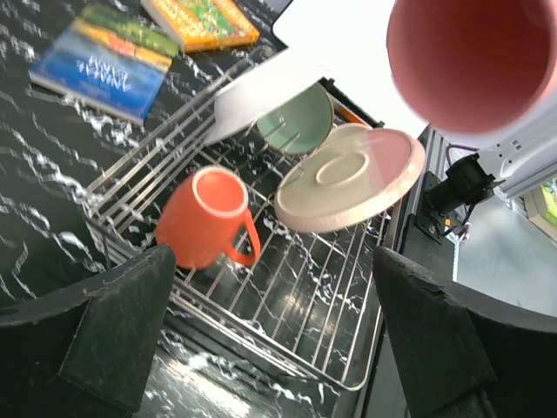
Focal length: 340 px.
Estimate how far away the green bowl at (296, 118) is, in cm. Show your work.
True span: about 11.6 cm
Edge pixels: (269, 144), (332, 105)
Span in pixels = sqrt((332 - 269)^2 + (144 - 105)^2) = 74 px
Distance = focal length * true span / span in pixels = 340 * 11.6 / 74 = 53.3 cm
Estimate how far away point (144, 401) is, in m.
0.324
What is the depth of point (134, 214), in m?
0.413
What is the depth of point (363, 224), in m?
0.606
